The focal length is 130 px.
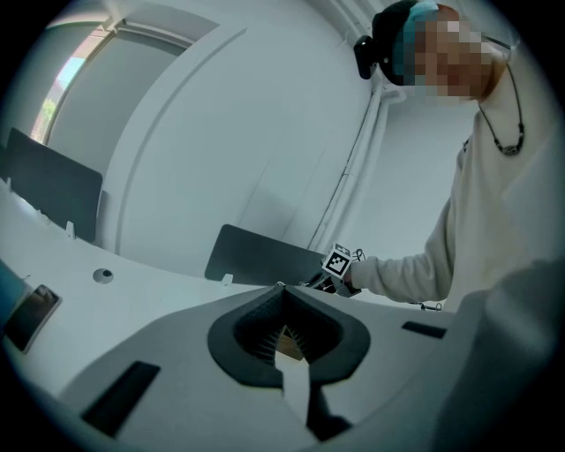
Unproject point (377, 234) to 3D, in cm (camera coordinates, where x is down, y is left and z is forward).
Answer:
(8.8, -79.9, 99.0)

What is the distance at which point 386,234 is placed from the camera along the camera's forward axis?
0.940 m

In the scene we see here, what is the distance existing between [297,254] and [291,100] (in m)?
0.788

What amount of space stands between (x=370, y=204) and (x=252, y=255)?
112.5 centimetres

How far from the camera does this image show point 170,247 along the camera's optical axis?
1.478ft

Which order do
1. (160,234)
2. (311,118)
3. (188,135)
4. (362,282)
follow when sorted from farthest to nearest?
(311,118) > (160,234) > (188,135) > (362,282)

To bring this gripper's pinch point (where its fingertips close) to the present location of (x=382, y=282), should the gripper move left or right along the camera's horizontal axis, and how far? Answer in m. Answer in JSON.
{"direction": "right", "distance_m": 0.265}

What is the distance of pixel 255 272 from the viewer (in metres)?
0.574

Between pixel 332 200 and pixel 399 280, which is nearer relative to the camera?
pixel 399 280

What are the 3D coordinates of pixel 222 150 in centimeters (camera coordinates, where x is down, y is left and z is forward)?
(-28.6, 23.3, 45.4)

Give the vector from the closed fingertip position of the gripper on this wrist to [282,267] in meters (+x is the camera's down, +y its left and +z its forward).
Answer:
(0.162, 0.012, 0.537)

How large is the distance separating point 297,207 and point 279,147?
1.066ft

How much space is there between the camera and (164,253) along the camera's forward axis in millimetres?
442

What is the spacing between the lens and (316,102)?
23.18 inches

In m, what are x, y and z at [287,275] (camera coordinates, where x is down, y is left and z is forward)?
(0.281, -0.024, 0.693)

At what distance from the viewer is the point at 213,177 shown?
1.538 feet

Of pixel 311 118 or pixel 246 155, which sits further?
pixel 311 118

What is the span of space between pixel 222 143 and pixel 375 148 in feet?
3.903

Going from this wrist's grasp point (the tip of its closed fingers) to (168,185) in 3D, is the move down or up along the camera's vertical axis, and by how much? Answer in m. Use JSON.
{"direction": "up", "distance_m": 0.193}

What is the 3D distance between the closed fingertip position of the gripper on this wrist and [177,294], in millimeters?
448

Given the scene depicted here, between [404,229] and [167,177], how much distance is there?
1482 mm

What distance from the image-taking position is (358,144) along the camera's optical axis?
0.831 m

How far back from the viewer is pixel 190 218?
46.7 cm

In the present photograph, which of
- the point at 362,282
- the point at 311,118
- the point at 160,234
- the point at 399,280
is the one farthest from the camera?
the point at 311,118

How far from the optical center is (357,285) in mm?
348

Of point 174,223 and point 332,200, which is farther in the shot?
point 332,200

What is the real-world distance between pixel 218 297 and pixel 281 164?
624mm
